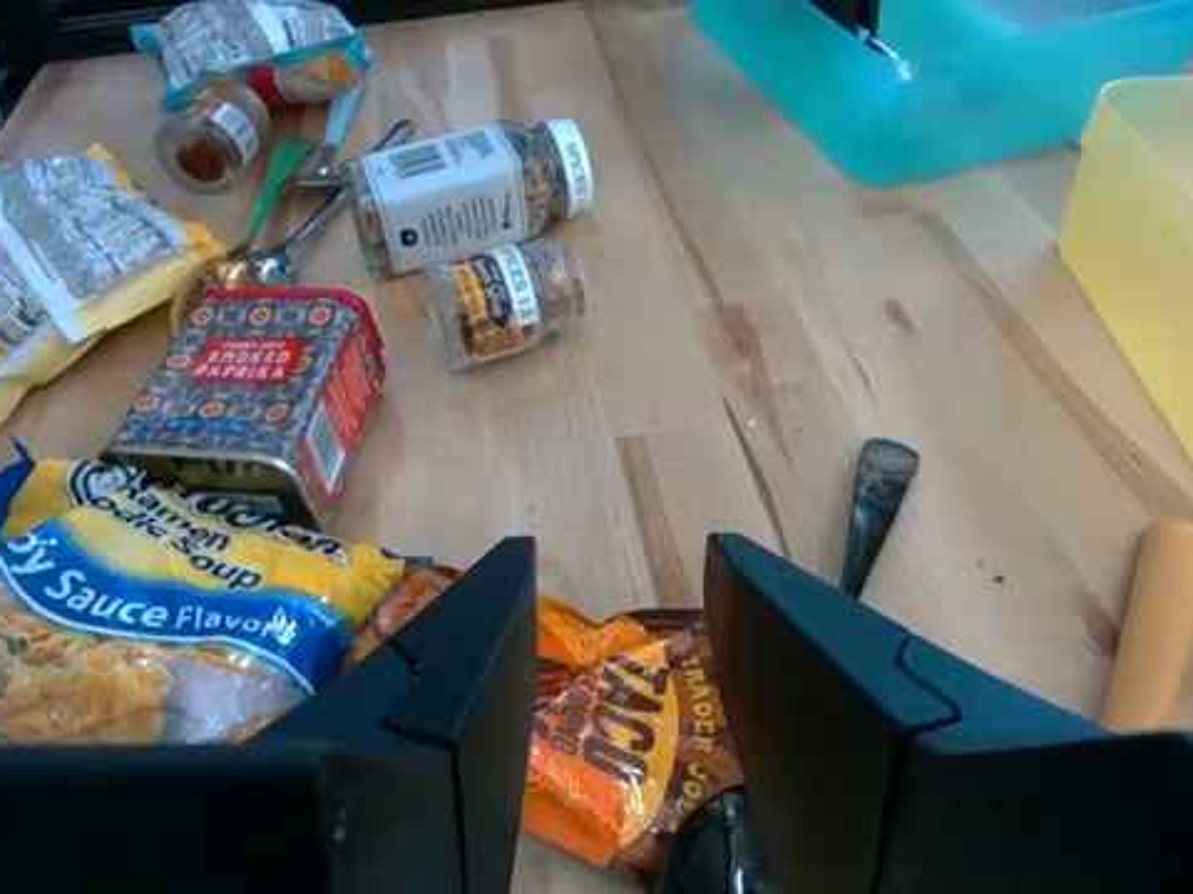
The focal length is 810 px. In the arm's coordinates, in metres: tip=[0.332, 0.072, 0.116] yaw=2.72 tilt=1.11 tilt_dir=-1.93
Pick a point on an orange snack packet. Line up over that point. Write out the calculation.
Orange snack packet: pixel (632, 753)
Going straight down, the gripper lands at: (659, 849)
Offset right in the image ≈ -0.004 m
Offset up in the image ≈ 0.022 m
Image right, in the arm's axes = (cos(yaw), sin(yaw)) = (cos(2.72), sin(2.72)) = (-0.912, 0.409)
Image up, in the arm's axes = (-sin(yaw), cos(yaw)) = (-0.409, -0.912)
Move = offset right × image right + offset up × image up = -0.004 × (-0.912, 0.409) + 0.022 × (-0.409, -0.912) = (-0.005, -0.022) m
Goal = tip + move = (0.332, 0.072) + (-0.005, -0.022) = (0.327, 0.050) m
Distance to move = √((-0.005)² + (-0.022)²) = 0.023 m
Already lined up (within 0.02 m)? 0.023 ≥ 0.02, so no
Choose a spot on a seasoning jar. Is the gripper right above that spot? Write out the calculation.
Seasoning jar: pixel (456, 194)
Going straight down, the gripper lands at: (659, 849)
Offset right in the image ≈ -0.066 m
Offset up in the image ≈ 0.252 m
Image right, in the arm's axes = (cos(yaw), sin(yaw)) = (cos(2.72), sin(2.72)) = (-0.912, 0.409)
Image up, in the arm's axes = (-sin(yaw), cos(yaw)) = (-0.409, -0.912)
Move = offset right × image right + offset up × image up = -0.066 × (-0.912, 0.409) + 0.252 × (-0.409, -0.912) = (-0.043, -0.257) m
Goal = tip + move = (0.332, 0.072) + (-0.043, -0.257) = (0.289, -0.185) m
Distance to move = √((-0.043)² + (-0.257)²) = 0.261 m
Lined up (within 0.02 m)? 0.261 ≥ 0.02, so no
